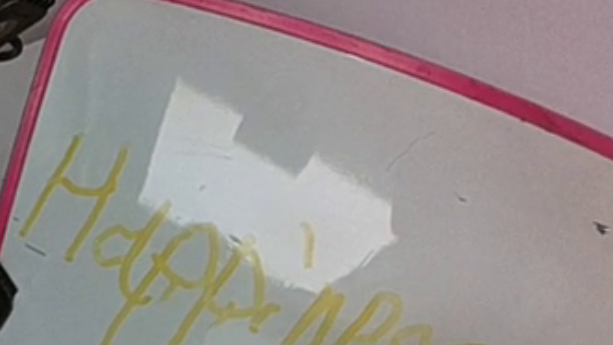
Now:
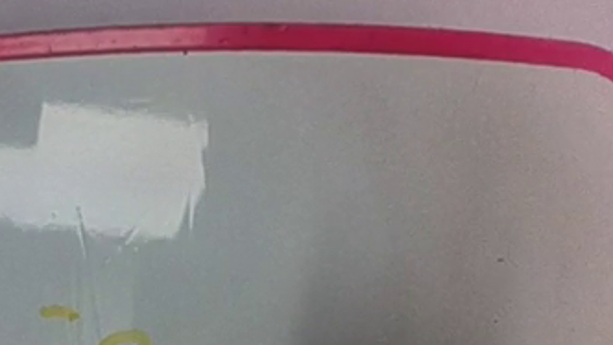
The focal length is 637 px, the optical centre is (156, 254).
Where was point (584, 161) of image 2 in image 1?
out of view
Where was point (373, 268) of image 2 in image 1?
out of view
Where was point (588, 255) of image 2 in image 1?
out of view
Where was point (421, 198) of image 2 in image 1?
out of view
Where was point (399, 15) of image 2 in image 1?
out of view
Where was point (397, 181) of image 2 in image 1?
out of view
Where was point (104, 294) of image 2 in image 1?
out of view
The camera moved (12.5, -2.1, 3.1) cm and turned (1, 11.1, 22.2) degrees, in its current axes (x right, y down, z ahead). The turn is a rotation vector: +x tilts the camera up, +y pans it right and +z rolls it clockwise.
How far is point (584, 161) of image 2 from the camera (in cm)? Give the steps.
Same point in image 1: out of view, so can't triangulate
Estimated depth ≈ 11.5 cm
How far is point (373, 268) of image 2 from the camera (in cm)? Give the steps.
Same point in image 1: out of view, so can't triangulate
Estimated depth ≈ 12.9 cm
